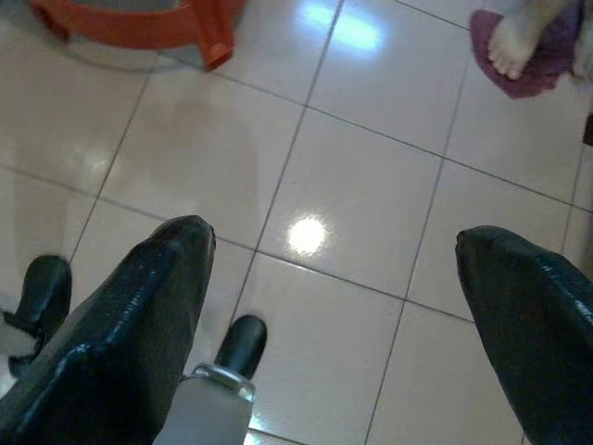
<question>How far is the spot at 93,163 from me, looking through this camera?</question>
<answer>approx. 0.651m</answer>
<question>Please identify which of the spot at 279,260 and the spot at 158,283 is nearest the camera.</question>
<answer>the spot at 158,283</answer>
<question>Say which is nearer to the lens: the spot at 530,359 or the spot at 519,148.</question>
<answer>the spot at 530,359</answer>
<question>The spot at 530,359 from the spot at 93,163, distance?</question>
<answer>approx. 0.711m</answer>
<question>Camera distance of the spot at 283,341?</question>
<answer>approx. 0.651m</answer>
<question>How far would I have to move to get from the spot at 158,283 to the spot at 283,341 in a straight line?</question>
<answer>approx. 0.619m</answer>
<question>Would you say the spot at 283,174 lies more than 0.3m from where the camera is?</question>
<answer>yes</answer>
